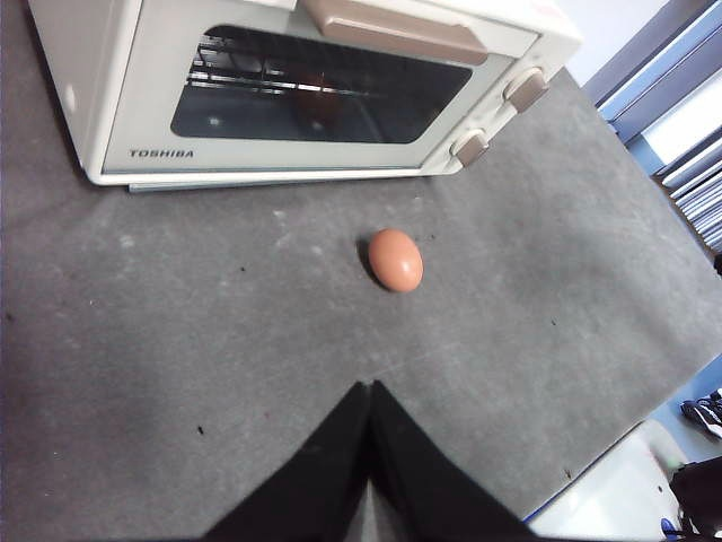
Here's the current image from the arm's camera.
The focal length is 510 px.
the egg depth = 0.439 m
required jaw opening for the egg = 0.048 m
